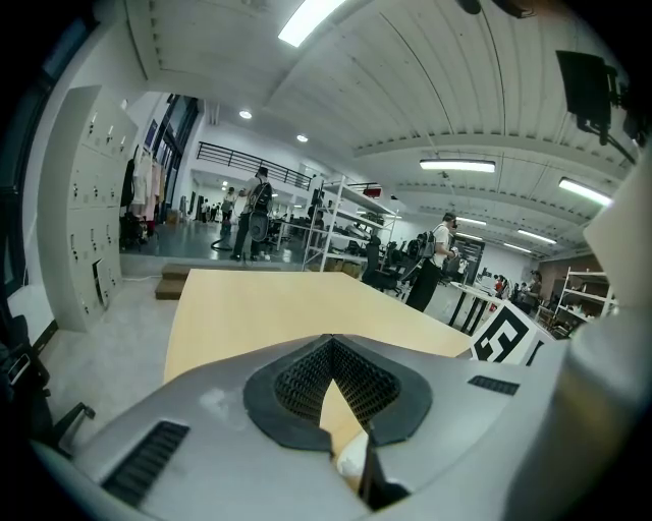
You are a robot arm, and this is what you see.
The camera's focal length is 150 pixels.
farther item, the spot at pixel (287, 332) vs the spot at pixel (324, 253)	The spot at pixel (324, 253).
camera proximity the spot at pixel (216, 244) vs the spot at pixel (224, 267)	The spot at pixel (224, 267).
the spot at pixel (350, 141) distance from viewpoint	250 cm.
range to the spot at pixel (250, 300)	51 cm.
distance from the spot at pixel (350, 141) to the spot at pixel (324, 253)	220 cm.
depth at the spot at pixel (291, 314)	51 cm.
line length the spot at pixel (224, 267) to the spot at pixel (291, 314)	212 cm.
